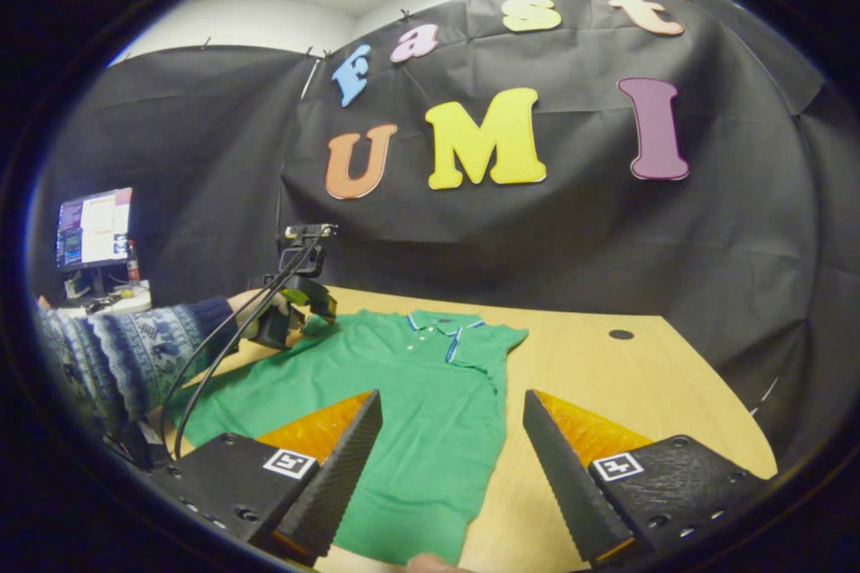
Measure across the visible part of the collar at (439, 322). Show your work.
True size ≈ 14.9 cm
Edge pixels: (407, 320), (480, 326)
Apparent size = √((480 − 407)² + (326 − 320)²) = 73 px
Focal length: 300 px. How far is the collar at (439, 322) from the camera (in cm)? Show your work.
Depth = focal length × true size / apparent size = 300 × 14.9 / 73 = 61.2 cm
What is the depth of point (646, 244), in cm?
59.2
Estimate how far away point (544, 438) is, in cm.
10.7
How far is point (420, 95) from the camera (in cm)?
76.1
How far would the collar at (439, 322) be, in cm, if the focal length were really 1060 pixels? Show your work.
Depth = focal length × true size / apparent size = 1060 × 14.9 / 73 = 216.4 cm
